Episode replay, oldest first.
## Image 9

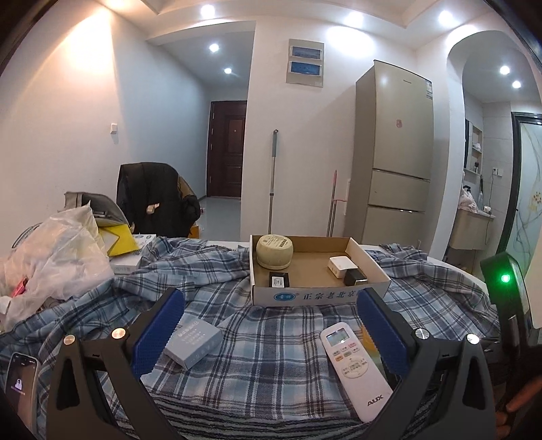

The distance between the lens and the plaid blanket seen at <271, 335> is ten inches.
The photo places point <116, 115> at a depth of fifty-three inches.
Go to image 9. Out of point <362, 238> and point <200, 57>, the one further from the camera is point <200, 57>.
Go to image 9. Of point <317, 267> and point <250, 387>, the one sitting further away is point <317, 267>.
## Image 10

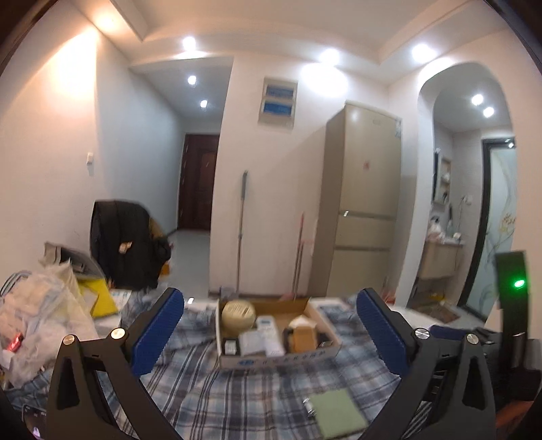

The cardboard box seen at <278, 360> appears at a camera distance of thirteen inches.
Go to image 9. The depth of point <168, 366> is seven inches.
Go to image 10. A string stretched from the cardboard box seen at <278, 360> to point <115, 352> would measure thirteen inches.
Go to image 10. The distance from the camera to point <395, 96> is sixty-two inches.
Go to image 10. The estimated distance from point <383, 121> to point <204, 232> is one hundred fifty-eight inches.
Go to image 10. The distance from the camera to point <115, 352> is two inches.
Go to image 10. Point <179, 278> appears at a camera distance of eighty-four inches.
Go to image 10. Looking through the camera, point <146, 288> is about fifty-three inches away.
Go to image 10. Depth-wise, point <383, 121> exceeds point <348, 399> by forty inches.
